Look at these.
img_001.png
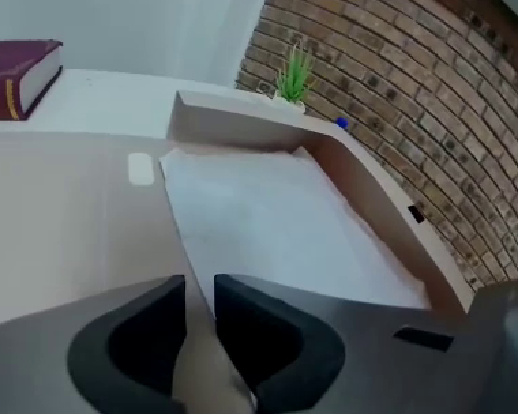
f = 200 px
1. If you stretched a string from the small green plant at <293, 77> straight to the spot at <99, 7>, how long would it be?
About 522 mm.
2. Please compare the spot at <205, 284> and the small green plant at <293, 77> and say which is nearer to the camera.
The spot at <205, 284> is closer.
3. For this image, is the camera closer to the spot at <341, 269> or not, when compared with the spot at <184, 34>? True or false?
true
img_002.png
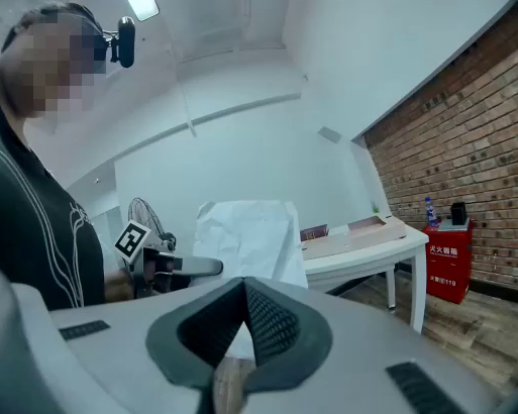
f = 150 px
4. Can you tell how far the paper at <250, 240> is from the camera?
Roughly 258 mm.
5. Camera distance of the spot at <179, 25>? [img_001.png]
Its depth is about 508 mm.
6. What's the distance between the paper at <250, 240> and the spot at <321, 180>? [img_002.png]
Estimated: 1323 mm.
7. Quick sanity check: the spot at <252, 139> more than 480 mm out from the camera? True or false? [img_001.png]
false
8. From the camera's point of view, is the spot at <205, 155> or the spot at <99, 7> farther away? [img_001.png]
The spot at <99, 7> is further.
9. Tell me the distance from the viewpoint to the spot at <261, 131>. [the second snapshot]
The depth is 1383 mm.
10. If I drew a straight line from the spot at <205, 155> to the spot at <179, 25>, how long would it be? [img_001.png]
The distance is about 689 mm.
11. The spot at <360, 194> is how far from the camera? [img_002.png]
1356 mm or so.
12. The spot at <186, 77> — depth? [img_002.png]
Looks like 1308 mm.
